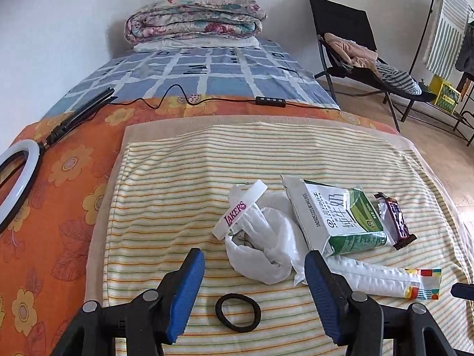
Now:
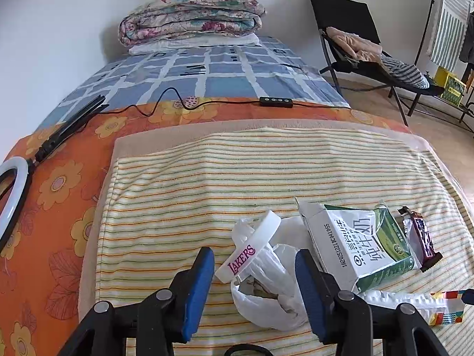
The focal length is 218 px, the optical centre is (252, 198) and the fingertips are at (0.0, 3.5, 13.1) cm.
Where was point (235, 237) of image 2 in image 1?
[230, 198]
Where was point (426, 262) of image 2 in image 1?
[400, 241]
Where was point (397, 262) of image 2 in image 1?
[368, 232]
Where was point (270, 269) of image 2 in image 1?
[257, 224]
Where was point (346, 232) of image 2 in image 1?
[322, 202]
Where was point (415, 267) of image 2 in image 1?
[388, 242]
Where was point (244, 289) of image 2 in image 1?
[236, 242]
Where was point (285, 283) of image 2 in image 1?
[269, 237]
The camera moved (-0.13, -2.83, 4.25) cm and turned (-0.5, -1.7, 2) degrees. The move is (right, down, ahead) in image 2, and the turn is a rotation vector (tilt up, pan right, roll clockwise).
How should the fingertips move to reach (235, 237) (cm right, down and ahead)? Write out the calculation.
Match in image 1: (230, 198)
Lens distortion: small
Corrected for the turn = (230, 198) rotated by (0.5, 1.7, -2) degrees = (236, 197)
Disparity in y = 197 - 237 = -40 px
Pixels from centre = 197 - 198 = -1 px
Depth = (focal length × move down - pixels from centre × move ahead) / disparity = (218 × (-2.83) - (-1) × 4.25) / (-40) = (-616.94 - (-4.25)) / (-40) = -612.69 / (-40) = 15.3 cm
Right of the camera = (x - centre x) × depth / focal length = (235 - 252) × 15.3 / 218 = -1.2 cm
Down from the camera = (y - centre y) × depth / focal length = (237 - 198) × 15.3 / 218 = 2.7 cm
Offset = (right, down, depth) - fingertips = (-1.2, 2.7, 15.3) - (0.0, 3.5, 13.1) = (-1.2, -0.8, 2.2) cm
Is that point where the fingertips would close? no
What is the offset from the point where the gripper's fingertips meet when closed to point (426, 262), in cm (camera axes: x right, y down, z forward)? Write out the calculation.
Match in image 1: (400, 241)
Lens distortion: too large to triangulate
Depth by eye ≈ 19.3 cm
Right of the camera ≈ 21.1 cm
Down from the camera ≈ 7.7 cm
Offset = (right, down, depth) - fingertips = (21.1, 7.7, 19.3) - (0.0, 3.5, 13.1) = (21.1, 4.2, 6.2) cm
Is that point where the fingertips would close? no
